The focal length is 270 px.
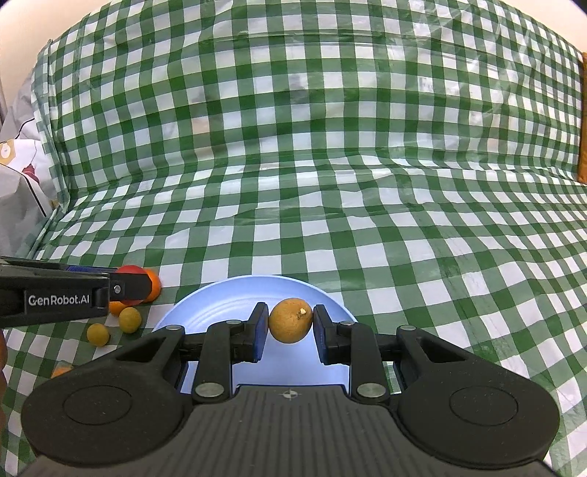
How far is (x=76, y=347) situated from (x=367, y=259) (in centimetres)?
35.8

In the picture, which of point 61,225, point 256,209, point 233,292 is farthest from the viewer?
point 61,225

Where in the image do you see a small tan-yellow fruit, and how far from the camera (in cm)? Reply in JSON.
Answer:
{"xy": [291, 320], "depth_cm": 12.7}

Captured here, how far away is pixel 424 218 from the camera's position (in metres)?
0.35

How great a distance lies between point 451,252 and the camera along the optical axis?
0.977 ft

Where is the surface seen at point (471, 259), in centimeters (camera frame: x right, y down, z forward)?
(22.4, 1.8, 28.6)

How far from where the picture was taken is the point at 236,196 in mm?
415

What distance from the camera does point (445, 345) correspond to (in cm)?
7.4

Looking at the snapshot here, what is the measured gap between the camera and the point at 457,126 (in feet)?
1.45

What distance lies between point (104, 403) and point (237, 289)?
8.80 inches

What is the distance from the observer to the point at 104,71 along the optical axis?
1.192ft

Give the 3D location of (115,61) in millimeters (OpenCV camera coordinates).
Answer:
(-337, -354, 360)

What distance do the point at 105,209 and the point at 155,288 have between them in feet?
0.85

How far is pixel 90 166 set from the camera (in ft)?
1.48

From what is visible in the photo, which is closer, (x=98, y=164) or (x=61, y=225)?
(x=61, y=225)

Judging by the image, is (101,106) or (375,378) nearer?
(375,378)

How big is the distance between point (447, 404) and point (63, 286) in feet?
0.43

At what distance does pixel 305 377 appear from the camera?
0.21 meters
